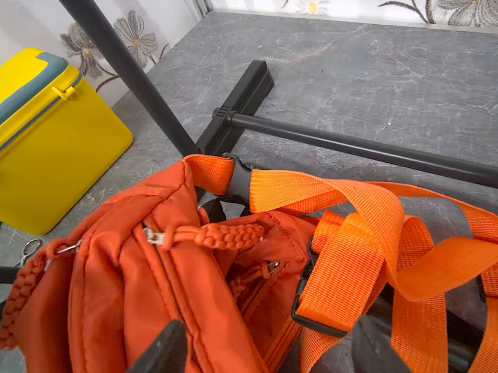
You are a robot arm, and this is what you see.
Q1. how far ahead along the gripper direction is the red-orange nylon waist bag at 148,266
A1. 0.069 m

Q2. left/right distance from the fingertips to the red-orange nylon waist bag at 148,266
A2. left: 0.073 m

